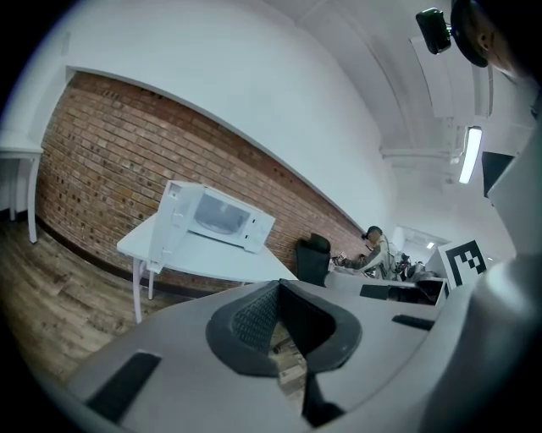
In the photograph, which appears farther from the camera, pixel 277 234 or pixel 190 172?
pixel 277 234

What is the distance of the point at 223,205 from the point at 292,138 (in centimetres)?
73.8

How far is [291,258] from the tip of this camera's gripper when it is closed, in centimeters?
138.5

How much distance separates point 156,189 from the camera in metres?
0.703

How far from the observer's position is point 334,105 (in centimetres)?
102.9

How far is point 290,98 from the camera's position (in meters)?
0.817

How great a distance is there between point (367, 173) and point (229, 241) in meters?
1.902

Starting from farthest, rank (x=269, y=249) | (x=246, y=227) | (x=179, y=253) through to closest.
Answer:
(x=269, y=249) → (x=246, y=227) → (x=179, y=253)

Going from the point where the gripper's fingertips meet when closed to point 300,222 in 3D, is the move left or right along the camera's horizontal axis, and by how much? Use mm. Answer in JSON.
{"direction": "right", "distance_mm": 274}

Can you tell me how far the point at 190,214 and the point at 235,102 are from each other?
30.21 inches

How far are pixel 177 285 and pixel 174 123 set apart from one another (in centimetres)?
128.9

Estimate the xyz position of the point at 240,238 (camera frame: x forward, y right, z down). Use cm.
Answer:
(73.2, -19.1, 13.9)

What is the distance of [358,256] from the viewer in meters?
2.305

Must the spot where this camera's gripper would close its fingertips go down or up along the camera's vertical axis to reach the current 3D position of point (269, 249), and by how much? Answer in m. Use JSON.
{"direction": "down", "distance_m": 0.282}

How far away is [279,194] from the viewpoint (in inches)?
45.15

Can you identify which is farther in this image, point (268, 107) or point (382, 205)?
point (382, 205)

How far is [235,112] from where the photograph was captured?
69.2 cm

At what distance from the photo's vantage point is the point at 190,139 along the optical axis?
728mm

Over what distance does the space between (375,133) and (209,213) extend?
8.041 ft

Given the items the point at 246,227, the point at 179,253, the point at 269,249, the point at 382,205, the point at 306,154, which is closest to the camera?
the point at 179,253

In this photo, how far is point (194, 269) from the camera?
1.221 feet

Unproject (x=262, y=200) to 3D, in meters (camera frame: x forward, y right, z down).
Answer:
(1.090, -0.091, -0.124)

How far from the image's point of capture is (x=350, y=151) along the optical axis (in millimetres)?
1267

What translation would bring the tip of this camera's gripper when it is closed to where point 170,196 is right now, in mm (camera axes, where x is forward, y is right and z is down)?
(129, -236, -95)

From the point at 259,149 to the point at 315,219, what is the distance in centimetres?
95.1

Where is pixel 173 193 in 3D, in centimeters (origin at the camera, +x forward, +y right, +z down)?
(24.1, -22.3, -4.9)

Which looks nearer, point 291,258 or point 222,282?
point 222,282
